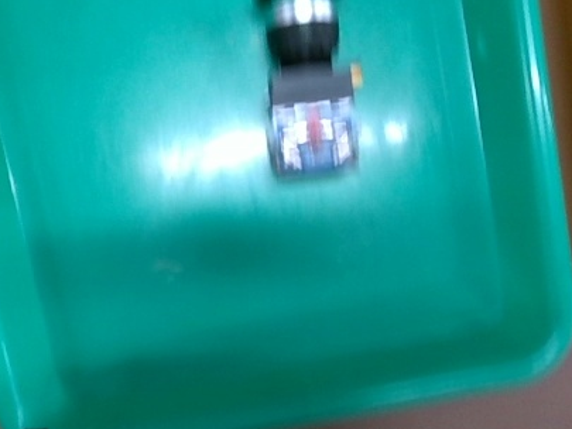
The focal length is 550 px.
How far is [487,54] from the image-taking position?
0.24m

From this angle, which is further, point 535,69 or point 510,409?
point 510,409

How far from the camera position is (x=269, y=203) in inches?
9.84

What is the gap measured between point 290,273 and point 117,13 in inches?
5.49

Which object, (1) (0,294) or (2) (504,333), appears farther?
(2) (504,333)

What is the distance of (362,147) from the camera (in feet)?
0.82

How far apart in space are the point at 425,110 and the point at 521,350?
11.3 centimetres

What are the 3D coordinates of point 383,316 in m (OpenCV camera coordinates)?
(0.045, 0.048, 0.254)

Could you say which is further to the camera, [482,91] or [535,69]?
[482,91]

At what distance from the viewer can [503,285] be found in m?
0.25

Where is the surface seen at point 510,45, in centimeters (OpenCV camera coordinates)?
(9.2, -6.9, 23.5)

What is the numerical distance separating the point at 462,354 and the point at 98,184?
0.18 meters

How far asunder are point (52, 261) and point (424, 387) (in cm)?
17.5

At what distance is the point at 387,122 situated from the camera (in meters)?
0.25

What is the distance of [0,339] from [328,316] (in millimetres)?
145

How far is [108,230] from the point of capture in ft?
0.81

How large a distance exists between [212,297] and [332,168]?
8.0 centimetres

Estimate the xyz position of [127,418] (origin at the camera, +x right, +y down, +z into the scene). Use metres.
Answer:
(-0.071, 0.091, 0.235)

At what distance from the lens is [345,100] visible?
0.23 meters

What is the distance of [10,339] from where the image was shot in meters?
0.23

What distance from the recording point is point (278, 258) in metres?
0.25
